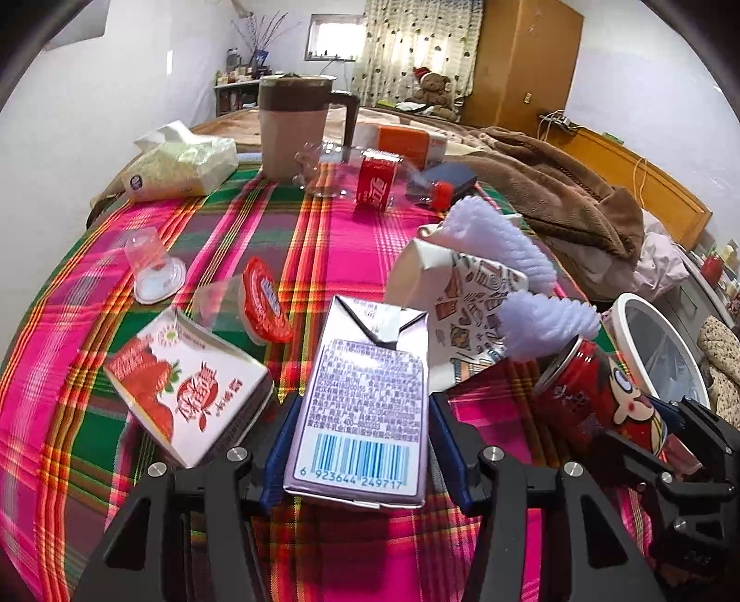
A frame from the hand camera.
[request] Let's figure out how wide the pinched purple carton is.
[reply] It measures about 1.5 in.
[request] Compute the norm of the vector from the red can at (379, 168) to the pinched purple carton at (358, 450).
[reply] 9.3 in
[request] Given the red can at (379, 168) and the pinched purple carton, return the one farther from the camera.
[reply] The red can is the more distant one.
